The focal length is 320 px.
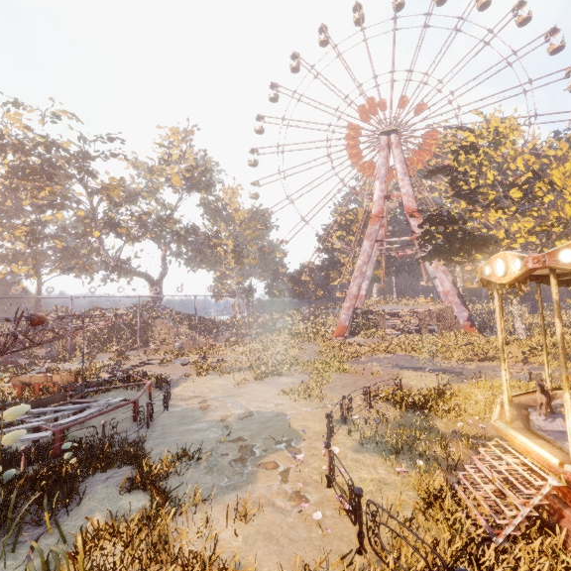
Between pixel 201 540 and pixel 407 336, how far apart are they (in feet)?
112

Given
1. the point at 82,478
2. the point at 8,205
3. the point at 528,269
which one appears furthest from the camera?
the point at 8,205

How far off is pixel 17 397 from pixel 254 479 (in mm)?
14548

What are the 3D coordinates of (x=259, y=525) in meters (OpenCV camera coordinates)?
(-0.51, 4.71, 6.37)

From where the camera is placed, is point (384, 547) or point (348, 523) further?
point (348, 523)

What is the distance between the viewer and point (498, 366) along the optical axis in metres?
22.3

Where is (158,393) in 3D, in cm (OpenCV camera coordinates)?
(-667, 563, 1696)

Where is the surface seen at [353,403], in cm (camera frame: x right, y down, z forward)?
(289, 500, 1355)

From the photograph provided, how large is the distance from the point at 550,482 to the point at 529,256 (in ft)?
12.4

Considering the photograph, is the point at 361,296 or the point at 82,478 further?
the point at 361,296

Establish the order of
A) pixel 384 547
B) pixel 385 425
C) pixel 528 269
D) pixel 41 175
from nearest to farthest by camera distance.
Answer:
pixel 384 547 → pixel 528 269 → pixel 385 425 → pixel 41 175

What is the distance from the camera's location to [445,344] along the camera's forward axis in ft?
96.8

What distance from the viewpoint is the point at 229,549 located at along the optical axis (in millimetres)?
5757

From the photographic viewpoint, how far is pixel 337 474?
807 centimetres

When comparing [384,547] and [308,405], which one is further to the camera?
[308,405]

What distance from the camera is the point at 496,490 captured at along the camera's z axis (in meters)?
6.46

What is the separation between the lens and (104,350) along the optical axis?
117ft

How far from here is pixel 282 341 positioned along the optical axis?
33853 mm

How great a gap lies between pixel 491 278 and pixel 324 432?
23.1ft

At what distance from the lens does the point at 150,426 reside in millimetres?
12048

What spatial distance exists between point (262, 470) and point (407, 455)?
420 centimetres

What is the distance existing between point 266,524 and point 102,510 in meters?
3.66

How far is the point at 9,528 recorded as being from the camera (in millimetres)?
6881
